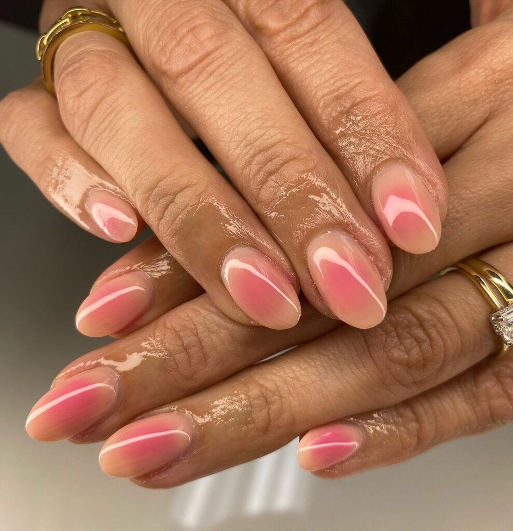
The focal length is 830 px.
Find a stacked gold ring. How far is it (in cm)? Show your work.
Location: (71, 27)
Endpoints: (38, 59), (109, 15)
Size in pixels = √((109 − 38)² + (59 − 15)²) = 84 px
True size ≈ 1.6 cm
Depth = focal length × true size ÷ size in pixels = 830 × 1.6 ÷ 84 = 15.8 cm
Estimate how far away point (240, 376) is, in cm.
14.6
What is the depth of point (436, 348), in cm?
14.2
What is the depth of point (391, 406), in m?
0.151
